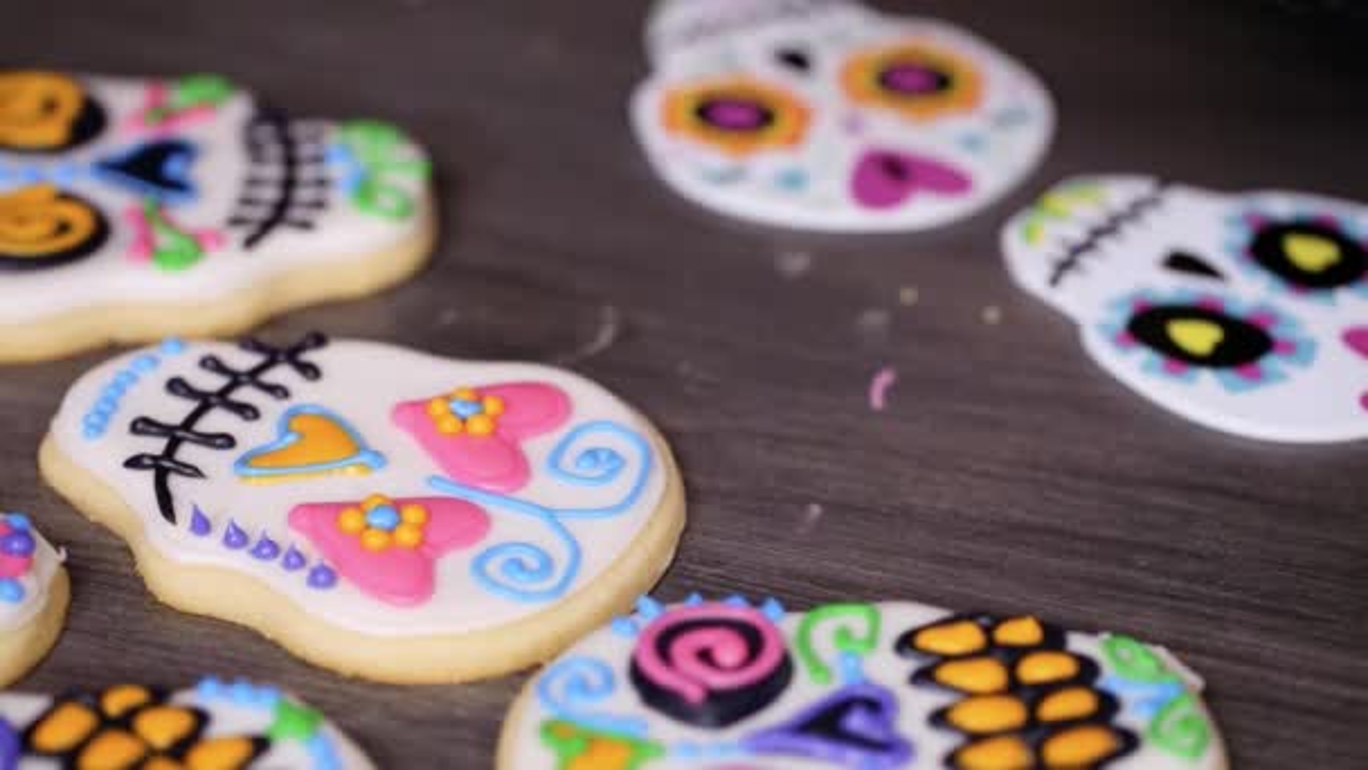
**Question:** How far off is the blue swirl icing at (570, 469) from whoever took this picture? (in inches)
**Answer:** Approximately 17.4 in.

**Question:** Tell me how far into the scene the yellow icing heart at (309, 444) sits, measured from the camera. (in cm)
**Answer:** The yellow icing heart at (309, 444) sits about 44.3 cm away.

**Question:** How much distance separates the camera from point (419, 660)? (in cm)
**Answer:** It's about 41.5 cm away.

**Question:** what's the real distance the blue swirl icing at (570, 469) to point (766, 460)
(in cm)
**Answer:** roughly 4.0 cm

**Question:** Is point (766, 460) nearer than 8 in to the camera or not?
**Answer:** No.

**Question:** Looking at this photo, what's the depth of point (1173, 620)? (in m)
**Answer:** 0.433 m, roughly.

